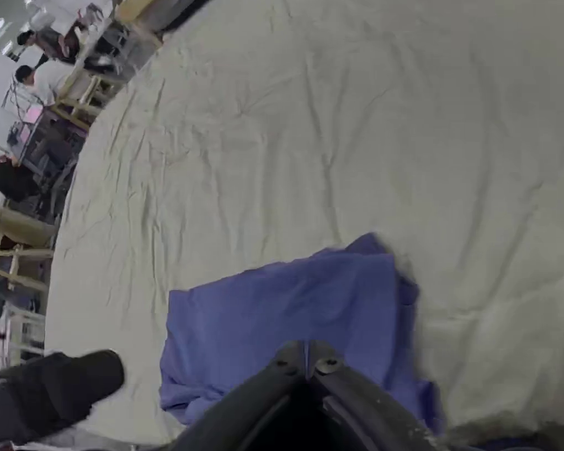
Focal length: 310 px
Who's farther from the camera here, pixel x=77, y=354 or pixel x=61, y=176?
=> pixel x=61, y=176
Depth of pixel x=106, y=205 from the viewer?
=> roughly 671 millimetres
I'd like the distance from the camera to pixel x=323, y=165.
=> roughly 310 millimetres
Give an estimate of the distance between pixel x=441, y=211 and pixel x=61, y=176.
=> roughly 4365 millimetres
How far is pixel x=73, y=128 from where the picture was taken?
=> roughly 2989 millimetres
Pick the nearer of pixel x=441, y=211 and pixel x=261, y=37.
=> pixel x=441, y=211
